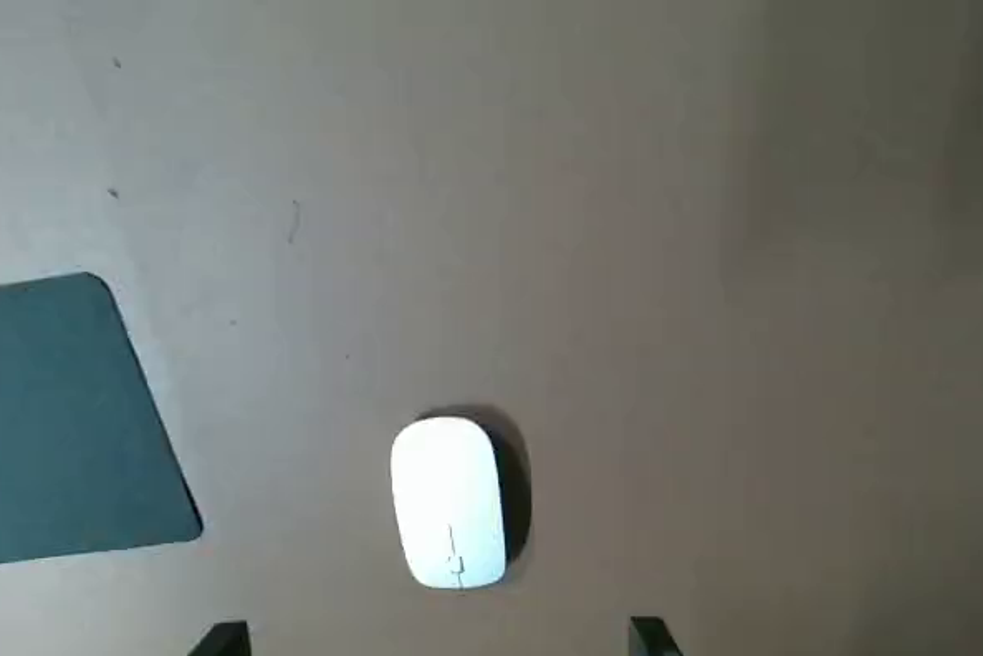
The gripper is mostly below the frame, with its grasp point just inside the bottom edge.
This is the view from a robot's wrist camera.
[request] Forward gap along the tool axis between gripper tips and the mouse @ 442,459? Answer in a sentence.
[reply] The gripper's remaining advance to be level with the mouse @ 442,459 is 188 millimeters.
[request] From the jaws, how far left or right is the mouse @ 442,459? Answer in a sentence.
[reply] Measured left/right from the fingertips, the mouse @ 442,459 sits 12 millimeters left.
